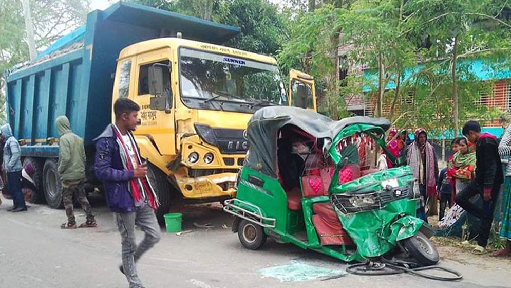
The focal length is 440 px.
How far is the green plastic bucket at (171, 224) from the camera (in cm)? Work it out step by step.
Edge pixels: (173, 212), (173, 233)
Real size ≈ 30.7 cm
Apparent size = 233 - 212 = 21 px
Distance from the camera = focal length * real size / apparent size = 440 * 30.7 / 21 = 643.2 cm
